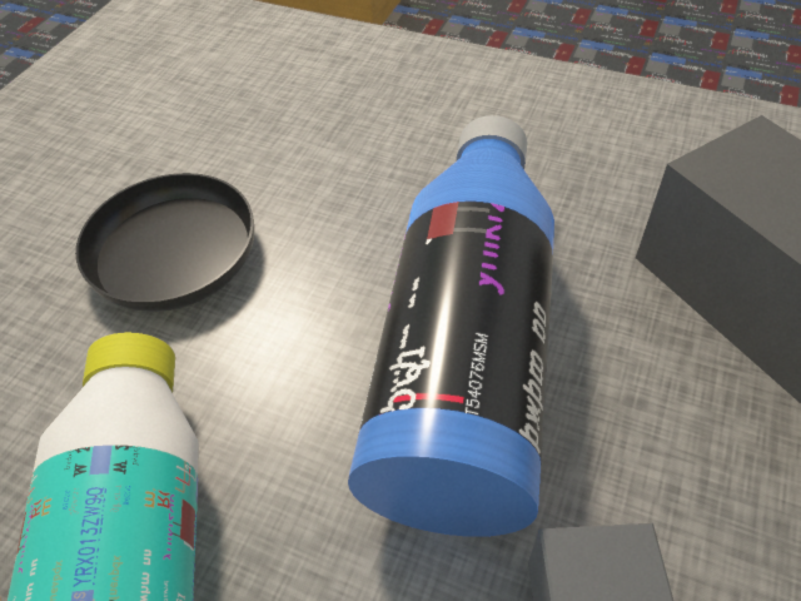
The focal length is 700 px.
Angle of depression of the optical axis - 52°
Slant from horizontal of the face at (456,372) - 0°
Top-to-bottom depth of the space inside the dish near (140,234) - 0.011 m
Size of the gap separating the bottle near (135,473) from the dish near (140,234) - 0.033 m
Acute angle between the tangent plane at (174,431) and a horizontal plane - 60°
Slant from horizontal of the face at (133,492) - 32°
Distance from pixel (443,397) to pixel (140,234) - 0.187 m
